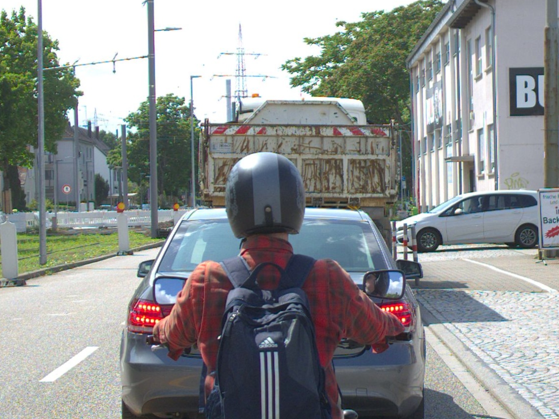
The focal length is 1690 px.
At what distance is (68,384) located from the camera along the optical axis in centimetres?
1383

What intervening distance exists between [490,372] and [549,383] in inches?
46.6

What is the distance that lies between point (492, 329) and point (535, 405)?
22.2 ft

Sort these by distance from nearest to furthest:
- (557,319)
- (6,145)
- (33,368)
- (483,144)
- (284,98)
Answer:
(33,368), (557,319), (284,98), (483,144), (6,145)

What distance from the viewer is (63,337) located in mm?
18462

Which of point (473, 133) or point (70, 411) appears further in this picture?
point (473, 133)

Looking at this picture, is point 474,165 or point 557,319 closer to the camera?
point 557,319

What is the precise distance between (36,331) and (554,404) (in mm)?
8736

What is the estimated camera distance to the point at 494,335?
1833cm

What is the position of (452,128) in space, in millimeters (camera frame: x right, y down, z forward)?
(7389, -3429, 72154)

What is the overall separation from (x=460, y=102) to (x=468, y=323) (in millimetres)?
48688

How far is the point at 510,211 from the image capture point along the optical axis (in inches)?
1821

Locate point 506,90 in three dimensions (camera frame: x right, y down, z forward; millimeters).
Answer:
(6904, -3604, 51376)

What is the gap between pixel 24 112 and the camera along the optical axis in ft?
247

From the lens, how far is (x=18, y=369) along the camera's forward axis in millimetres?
15277

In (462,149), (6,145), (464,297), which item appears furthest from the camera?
(6,145)

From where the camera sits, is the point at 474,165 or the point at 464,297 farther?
the point at 474,165

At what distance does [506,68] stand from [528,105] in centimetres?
228

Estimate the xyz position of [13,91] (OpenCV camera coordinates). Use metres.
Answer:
(-11.61, -5.11, 74.39)

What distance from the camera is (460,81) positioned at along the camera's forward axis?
223ft

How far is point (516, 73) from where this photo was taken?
4937cm

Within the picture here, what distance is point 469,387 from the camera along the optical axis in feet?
45.1

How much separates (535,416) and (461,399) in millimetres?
1328
